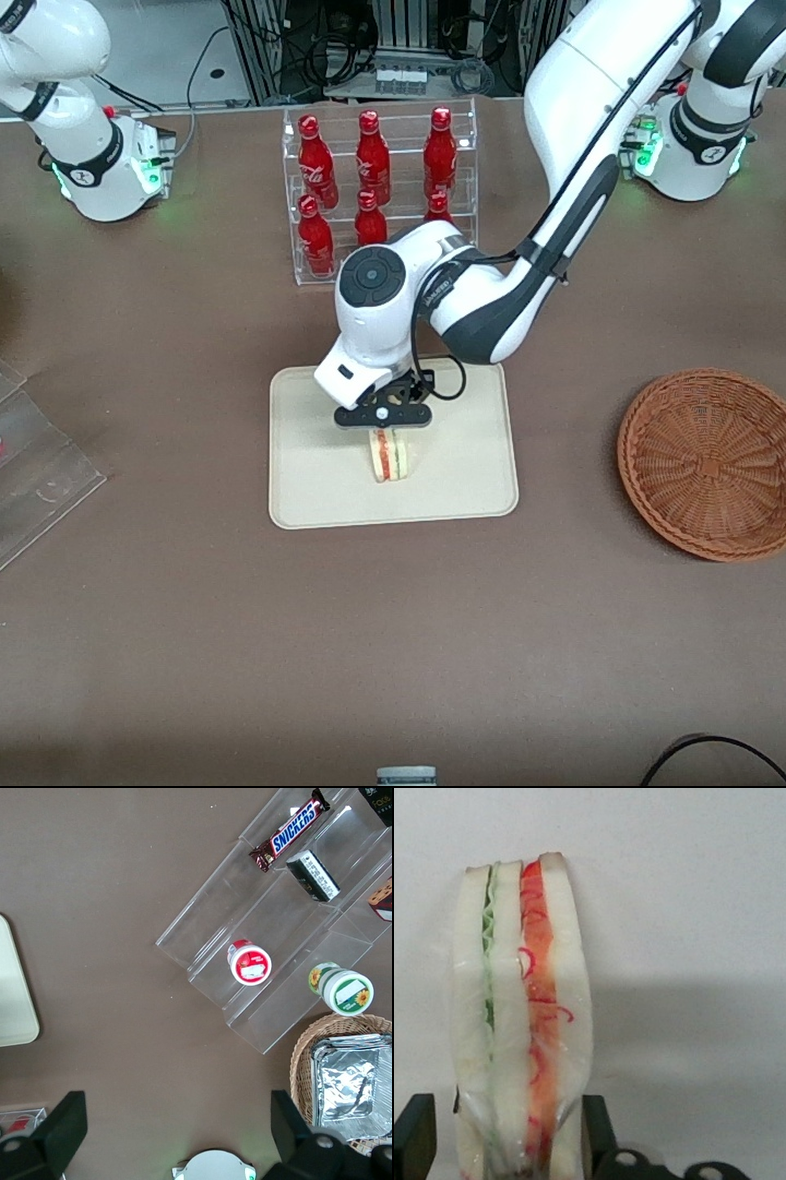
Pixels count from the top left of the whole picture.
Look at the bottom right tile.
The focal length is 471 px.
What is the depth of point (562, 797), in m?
0.217
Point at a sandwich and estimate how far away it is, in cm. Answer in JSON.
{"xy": [517, 1020], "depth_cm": 15.5}
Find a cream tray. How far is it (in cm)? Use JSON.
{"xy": [735, 852], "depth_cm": 22.1}
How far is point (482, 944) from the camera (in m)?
0.165
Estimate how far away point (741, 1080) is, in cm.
23.6
